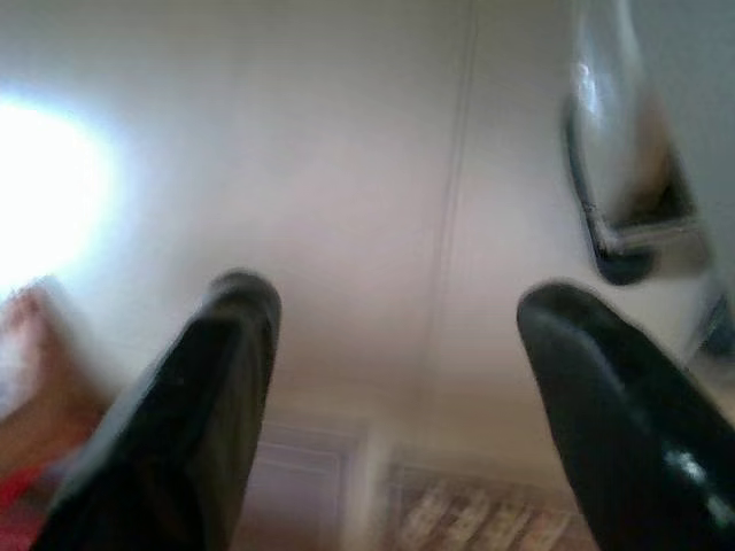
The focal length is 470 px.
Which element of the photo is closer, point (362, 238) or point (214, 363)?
point (214, 363)

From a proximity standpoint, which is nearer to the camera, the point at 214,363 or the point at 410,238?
the point at 214,363

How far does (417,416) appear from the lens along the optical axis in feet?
1.954

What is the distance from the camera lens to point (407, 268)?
544 millimetres

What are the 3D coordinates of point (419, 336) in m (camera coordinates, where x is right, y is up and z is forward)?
(0.059, -0.076, 0.567)

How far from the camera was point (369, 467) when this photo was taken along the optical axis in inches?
24.57

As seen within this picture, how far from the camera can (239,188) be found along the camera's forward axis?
1.758 feet

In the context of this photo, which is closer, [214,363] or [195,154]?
[214,363]

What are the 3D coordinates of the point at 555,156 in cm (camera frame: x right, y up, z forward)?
(19.7, 12.7, 49.2)

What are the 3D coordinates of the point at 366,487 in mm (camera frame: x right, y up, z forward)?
(-6, -293, 636)

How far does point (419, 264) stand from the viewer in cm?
54.2

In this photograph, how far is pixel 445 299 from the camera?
1.808 feet

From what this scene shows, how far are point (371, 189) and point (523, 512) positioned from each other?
486 millimetres

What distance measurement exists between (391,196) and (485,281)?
148 millimetres

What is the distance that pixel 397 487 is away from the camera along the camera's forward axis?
63.4 centimetres

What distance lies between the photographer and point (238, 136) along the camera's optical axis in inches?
20.39

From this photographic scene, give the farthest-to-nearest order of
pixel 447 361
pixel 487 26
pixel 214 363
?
pixel 447 361 → pixel 487 26 → pixel 214 363

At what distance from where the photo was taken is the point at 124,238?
0.579m

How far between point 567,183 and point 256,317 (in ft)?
1.611

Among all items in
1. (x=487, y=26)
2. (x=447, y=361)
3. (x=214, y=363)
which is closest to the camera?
(x=214, y=363)

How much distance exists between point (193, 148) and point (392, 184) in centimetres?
23.3

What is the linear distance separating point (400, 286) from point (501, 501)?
33.9cm

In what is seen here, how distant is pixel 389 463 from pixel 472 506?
135 millimetres
